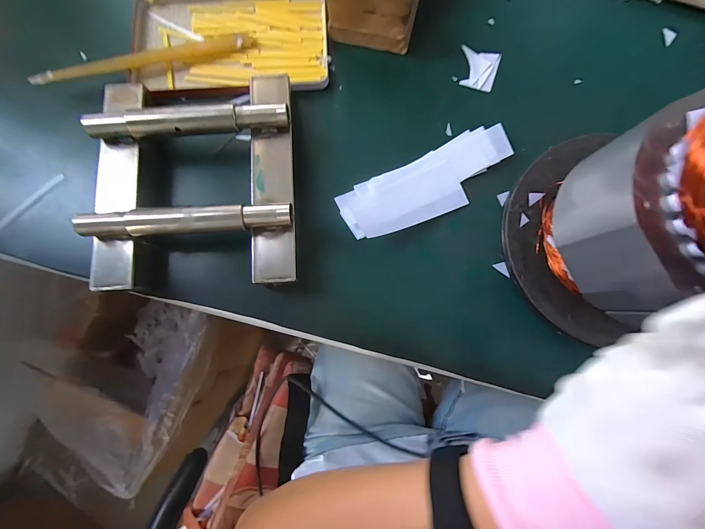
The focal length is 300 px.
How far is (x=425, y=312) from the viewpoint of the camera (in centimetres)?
32.3

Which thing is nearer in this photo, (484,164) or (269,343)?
(484,164)

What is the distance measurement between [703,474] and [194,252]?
363mm

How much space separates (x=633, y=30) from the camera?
319 millimetres

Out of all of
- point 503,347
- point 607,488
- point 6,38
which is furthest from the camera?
point 6,38

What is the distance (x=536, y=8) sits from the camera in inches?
12.78

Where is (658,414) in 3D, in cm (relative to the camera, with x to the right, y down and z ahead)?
(13.2, 6.5, 13.1)

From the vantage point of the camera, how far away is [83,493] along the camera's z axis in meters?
0.847

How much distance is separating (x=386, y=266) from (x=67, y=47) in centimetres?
50.0

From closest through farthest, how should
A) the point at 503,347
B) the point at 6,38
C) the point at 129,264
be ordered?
the point at 129,264 → the point at 503,347 → the point at 6,38

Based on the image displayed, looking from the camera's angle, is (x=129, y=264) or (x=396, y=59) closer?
(x=129, y=264)

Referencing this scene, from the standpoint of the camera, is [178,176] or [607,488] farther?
[178,176]

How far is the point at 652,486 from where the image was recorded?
5.00 inches

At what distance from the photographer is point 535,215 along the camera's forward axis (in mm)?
279

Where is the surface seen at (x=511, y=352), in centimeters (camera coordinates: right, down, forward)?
(15.5, 8.6, 29.6)

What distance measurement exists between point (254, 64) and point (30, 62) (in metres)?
0.295

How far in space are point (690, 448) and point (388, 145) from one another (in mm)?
290

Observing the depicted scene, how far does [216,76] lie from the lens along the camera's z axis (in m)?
0.320

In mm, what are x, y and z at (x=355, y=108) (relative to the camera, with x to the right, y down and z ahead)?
(3, -161, 314)

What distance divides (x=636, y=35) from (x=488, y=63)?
0.157 m

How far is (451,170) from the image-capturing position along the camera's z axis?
0.296 metres

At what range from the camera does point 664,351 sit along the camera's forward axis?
13.9 cm

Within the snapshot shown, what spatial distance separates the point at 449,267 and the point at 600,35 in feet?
0.947
